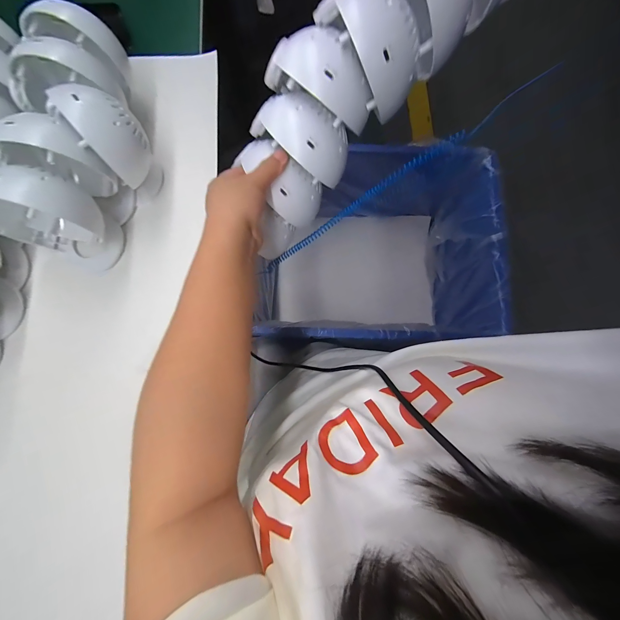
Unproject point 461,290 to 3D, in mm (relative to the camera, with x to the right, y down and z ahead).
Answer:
(361, -46, 662)

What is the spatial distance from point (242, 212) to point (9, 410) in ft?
1.286

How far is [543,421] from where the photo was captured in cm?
14.7

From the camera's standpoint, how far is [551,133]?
0.439 m

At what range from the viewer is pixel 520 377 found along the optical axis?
172 millimetres

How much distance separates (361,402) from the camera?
21.8 cm

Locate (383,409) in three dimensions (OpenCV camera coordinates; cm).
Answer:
(5.4, 7.4, 20.7)

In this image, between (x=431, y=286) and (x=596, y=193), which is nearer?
(x=596, y=193)

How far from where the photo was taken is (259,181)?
26.3 cm

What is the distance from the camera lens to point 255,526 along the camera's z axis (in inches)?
7.16

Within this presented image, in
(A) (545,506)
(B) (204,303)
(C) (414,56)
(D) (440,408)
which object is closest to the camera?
(A) (545,506)

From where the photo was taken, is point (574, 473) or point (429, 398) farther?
point (429, 398)

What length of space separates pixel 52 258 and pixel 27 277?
0.038 meters

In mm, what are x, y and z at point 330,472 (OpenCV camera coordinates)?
(13, 105, 180)

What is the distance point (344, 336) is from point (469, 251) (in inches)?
14.26

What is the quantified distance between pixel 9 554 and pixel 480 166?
0.997 m

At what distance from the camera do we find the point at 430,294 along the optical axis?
32.26 inches

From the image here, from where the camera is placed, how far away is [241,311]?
231 mm

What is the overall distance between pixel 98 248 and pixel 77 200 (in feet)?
0.288

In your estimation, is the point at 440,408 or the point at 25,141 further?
the point at 25,141

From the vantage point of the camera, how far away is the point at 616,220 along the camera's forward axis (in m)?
0.373

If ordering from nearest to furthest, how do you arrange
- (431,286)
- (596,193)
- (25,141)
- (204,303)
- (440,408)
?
1. (440,408)
2. (204,303)
3. (25,141)
4. (596,193)
5. (431,286)

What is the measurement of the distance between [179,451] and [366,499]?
12.2cm
